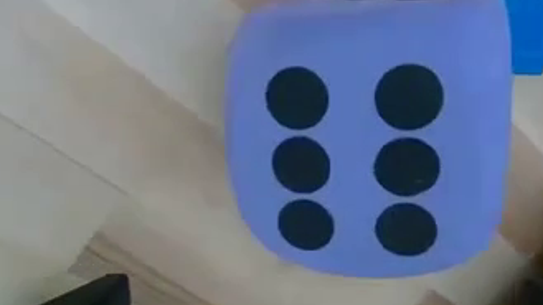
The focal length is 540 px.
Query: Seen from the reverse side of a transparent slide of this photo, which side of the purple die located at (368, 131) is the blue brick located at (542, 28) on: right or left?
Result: Left.
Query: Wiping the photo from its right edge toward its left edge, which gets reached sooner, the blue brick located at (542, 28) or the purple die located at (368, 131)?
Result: The blue brick.
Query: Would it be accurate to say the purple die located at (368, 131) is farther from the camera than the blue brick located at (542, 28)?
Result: No.
